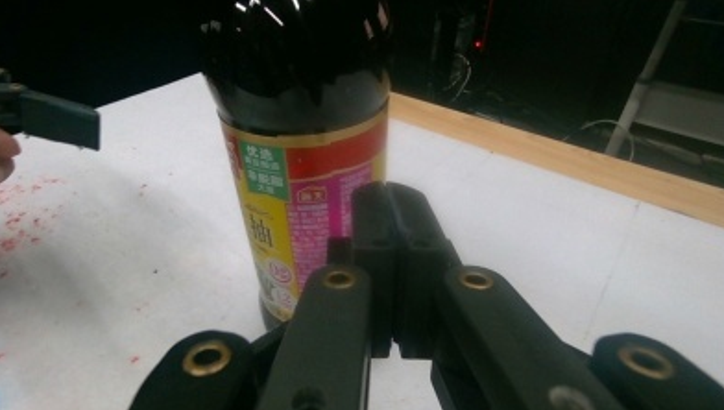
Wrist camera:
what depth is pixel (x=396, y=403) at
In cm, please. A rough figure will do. Pixel (x=396, y=403) sits about 19 centimeters away.
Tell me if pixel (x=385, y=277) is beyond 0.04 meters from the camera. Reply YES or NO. YES
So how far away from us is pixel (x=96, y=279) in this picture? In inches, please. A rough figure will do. It's about 10 inches away.
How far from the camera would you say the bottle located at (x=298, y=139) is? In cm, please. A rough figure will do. 12 centimeters or so.
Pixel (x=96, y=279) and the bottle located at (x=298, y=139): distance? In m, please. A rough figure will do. About 0.20 meters, straight-line.
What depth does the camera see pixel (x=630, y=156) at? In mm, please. Close to 1447 millimeters.
